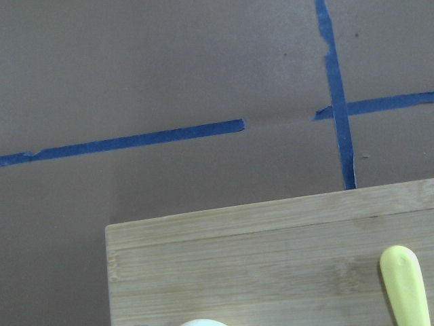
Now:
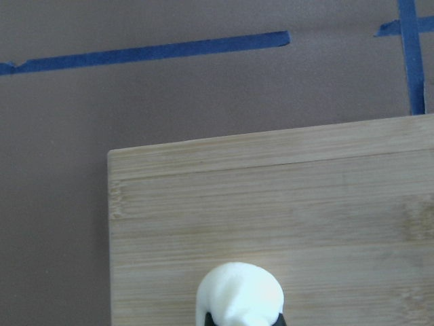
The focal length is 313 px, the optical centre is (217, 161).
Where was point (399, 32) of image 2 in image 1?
[332, 116]
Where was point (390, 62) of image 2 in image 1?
[325, 142]
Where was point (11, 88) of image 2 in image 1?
[30, 173]
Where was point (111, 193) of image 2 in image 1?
[109, 260]
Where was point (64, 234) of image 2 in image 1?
[76, 291]
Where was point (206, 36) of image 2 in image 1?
[179, 125]
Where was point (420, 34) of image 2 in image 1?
[349, 116]
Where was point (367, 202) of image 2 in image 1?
[304, 264]
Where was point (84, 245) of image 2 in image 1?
[92, 299]
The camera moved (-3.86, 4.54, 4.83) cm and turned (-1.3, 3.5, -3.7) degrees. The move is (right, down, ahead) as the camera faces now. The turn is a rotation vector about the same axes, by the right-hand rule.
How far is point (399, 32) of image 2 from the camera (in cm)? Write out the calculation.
In image 1: (332, 116)
Lens distortion: small
Without the rotation = (332, 116) rotated by (1.3, -3.5, 3.7) degrees = (314, 117)
Parallax in x = 314 - 399 = -85 px
Pixels from centre = 314 - 217 = 97 px
Depth = (focal length * move right - pixels from centre * move ahead) / parallax = (313 * (-3.86) - 97 * 4.83) / (-85) = (-1208.18 - 468.51) / (-85) = -1676.69 / (-85) = 19.7 cm
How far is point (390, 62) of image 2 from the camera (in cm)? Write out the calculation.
In image 1: (325, 142)
Lens distortion: small
Without the rotation = (325, 142) rotated by (1.3, -3.5, 3.7) degrees = (305, 142)
Parallax in x = 305 - 390 = -85 px
Pixels from centre = 305 - 217 = 88 px
Depth = (focal length * move right - pixels from centre * move ahead) / parallax = (313 * (-3.86) - 88 * 4.83) / (-85) = (-1208.18 - 425.04) / (-85) = -1633.22 / (-85) = 19.2 cm
